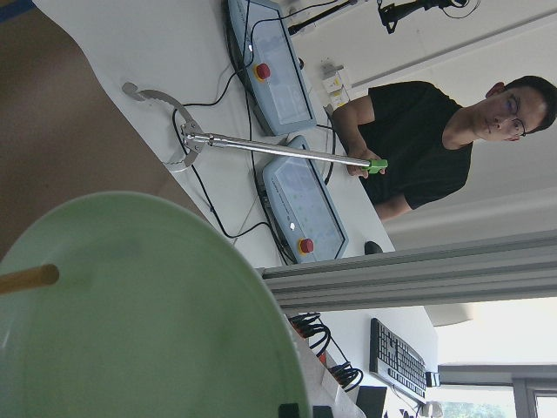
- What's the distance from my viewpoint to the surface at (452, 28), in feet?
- 6.7 ft
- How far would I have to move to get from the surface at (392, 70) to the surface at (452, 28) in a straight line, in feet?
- 1.2 ft
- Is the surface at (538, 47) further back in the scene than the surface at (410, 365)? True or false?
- true
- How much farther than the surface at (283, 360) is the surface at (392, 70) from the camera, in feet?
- 6.7 ft
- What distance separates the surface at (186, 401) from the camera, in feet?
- 0.7 ft
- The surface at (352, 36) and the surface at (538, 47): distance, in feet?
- 3.0 ft
